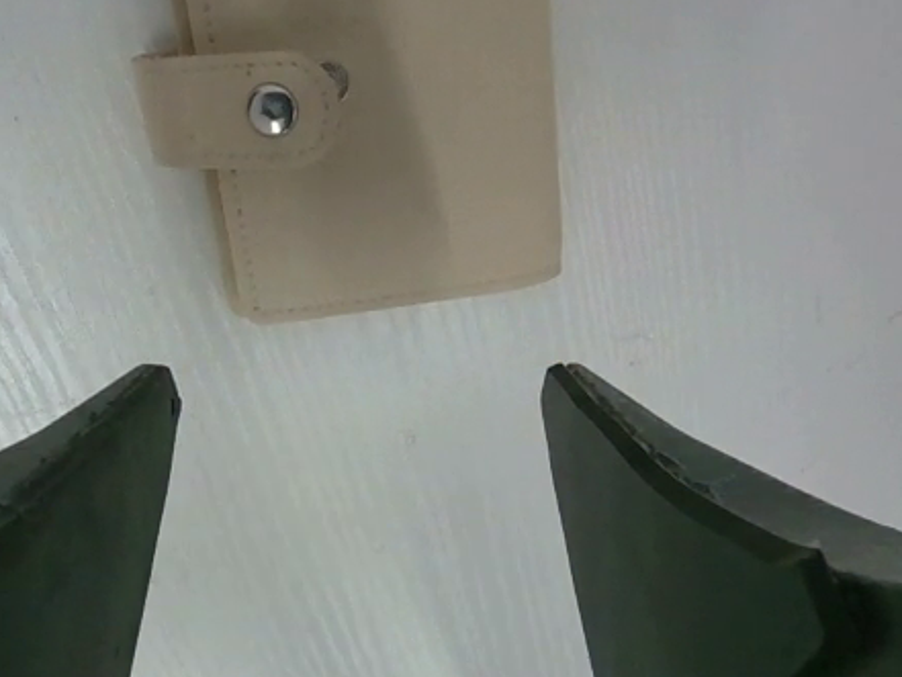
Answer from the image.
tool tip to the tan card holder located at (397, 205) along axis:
5.5 cm
